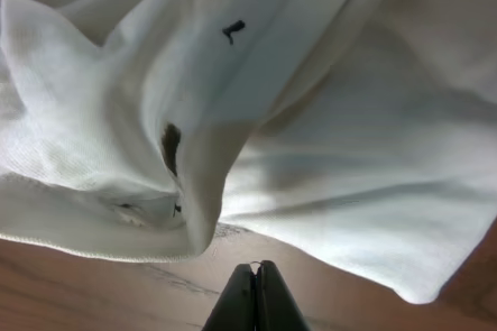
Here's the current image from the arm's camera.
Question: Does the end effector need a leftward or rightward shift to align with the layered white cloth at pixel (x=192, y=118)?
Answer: left

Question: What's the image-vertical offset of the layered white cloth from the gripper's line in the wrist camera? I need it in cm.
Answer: 4.6 up

